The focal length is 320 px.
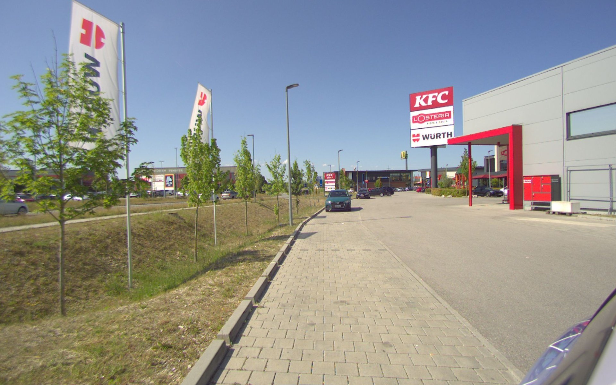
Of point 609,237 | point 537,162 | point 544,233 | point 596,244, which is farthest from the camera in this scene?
point 537,162

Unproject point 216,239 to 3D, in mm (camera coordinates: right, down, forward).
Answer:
(-4895, 2743, 17903)

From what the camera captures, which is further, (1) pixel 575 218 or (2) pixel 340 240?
(1) pixel 575 218

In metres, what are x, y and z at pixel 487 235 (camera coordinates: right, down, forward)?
(5.25, 1.29, 9.10)

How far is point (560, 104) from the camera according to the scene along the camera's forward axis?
1503 cm

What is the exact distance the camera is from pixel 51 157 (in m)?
6.30

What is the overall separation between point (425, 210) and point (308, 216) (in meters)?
6.74

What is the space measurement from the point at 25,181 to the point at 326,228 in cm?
905

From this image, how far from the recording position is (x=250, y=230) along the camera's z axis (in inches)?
888

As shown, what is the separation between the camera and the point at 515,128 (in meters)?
16.7

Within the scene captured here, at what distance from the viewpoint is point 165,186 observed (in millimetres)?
58559

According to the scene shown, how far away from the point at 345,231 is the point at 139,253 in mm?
7960

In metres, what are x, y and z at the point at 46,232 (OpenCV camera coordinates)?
(-8.53, 1.40, 10.55)

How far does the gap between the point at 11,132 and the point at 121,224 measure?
7.50m

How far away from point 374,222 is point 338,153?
2484 cm

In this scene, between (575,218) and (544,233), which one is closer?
(544,233)

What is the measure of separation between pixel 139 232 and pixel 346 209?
13306mm

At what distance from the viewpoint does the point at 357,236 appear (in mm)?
10177

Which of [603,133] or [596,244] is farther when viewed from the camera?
[603,133]

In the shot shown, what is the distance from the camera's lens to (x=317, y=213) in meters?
19.3

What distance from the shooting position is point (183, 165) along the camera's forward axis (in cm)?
1341

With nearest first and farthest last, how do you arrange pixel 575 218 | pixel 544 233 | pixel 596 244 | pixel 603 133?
pixel 596 244, pixel 544 233, pixel 575 218, pixel 603 133

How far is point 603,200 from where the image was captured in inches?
529
